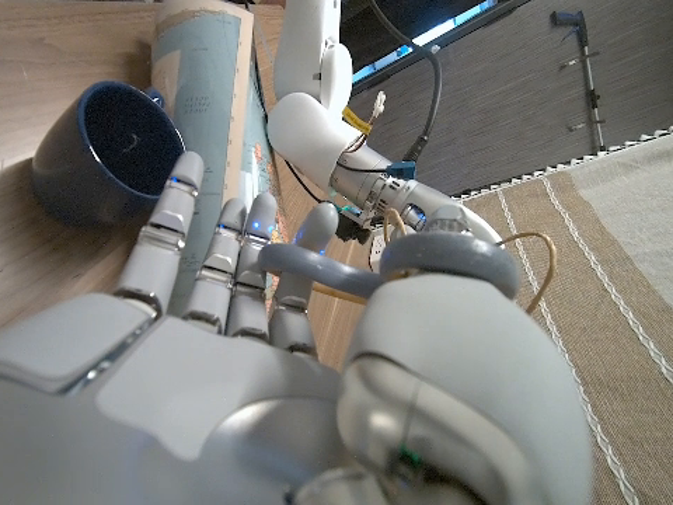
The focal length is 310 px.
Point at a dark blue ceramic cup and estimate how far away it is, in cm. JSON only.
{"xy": [108, 152], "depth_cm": 26.9}
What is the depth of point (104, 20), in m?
0.342
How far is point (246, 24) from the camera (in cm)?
31.6
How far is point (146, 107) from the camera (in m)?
0.247
